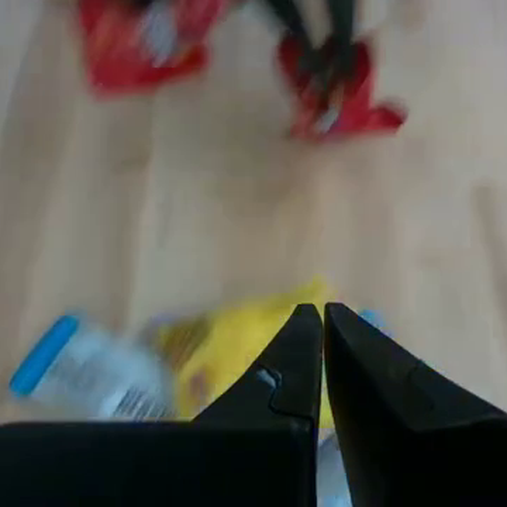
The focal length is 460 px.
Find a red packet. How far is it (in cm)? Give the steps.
Position in the image: (144, 42)
Endpoints: (83, 47), (206, 47)
Apparent size = 206 - 83 = 123 px
Actual size ≈ 7.0 cm
Distance = focal length · actual size / apparent size = 460 · 7.0 / 123 = 26.2 cm
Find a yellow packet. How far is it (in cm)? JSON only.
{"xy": [210, 345], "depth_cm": 17.3}
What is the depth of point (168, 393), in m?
0.173
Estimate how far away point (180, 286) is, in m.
0.211
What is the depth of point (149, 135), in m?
0.246
